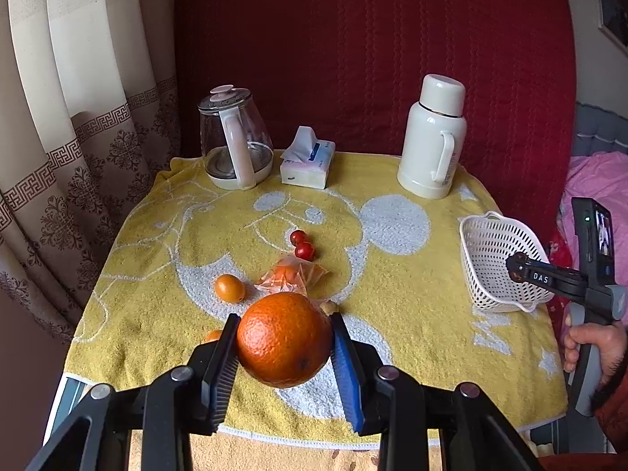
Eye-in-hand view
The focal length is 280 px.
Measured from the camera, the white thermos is 41.9 centimeters away.
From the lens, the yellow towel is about 40.3 centimeters away.
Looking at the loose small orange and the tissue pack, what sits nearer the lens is the loose small orange.
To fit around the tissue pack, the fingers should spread 9.6 centimeters.
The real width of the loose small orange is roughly 4.6 centimeters.
